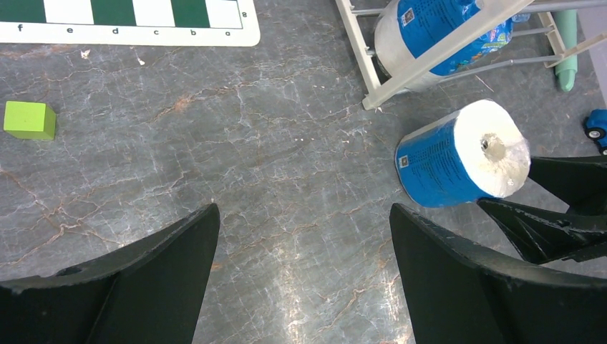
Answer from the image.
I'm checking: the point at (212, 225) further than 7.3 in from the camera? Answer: no
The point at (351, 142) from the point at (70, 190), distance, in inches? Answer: 11.5 in
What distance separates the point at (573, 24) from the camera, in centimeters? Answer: 59.6 cm
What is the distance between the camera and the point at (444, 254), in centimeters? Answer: 9.1 cm
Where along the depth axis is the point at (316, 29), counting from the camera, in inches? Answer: 15.8 in
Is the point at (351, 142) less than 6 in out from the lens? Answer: no
